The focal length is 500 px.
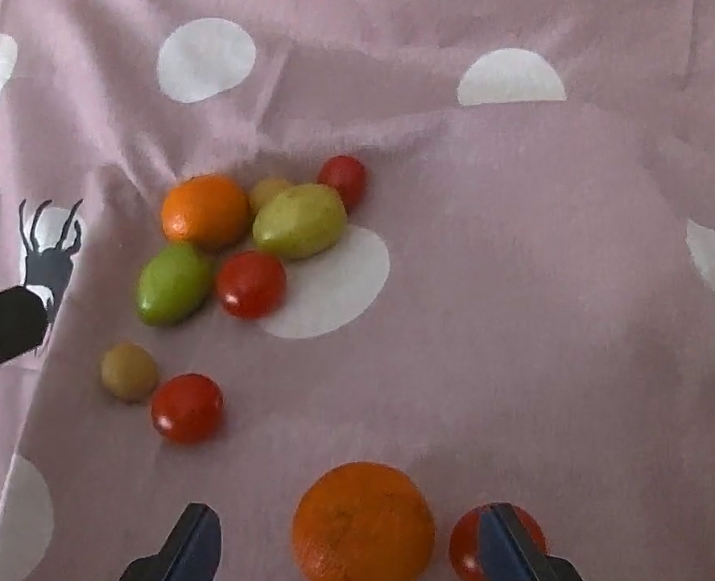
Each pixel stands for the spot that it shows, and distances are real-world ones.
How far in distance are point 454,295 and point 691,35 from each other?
240 millimetres

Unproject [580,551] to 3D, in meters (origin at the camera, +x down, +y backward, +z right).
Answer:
(0.077, -0.126, 0.070)

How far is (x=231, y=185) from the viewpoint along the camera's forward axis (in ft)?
0.81

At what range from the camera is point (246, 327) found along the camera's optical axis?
0.22m

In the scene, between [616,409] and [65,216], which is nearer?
[616,409]

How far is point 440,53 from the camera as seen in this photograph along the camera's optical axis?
29.2cm

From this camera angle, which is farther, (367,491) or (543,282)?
(543,282)

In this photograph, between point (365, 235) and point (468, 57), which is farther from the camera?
point (468, 57)

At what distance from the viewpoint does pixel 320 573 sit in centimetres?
11.6

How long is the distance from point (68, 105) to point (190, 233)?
0.17m

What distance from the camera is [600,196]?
19.6cm

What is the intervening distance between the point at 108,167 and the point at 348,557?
272 mm

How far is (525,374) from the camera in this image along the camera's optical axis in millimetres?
173

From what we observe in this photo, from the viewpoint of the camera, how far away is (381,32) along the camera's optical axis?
29.1 centimetres

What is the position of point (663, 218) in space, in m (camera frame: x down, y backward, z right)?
(-0.033, -0.167, 0.118)

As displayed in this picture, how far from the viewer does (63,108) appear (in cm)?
29.0

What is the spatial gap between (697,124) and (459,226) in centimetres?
18.0

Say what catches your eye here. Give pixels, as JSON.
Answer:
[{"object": "tomato", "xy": [465, 552]}]
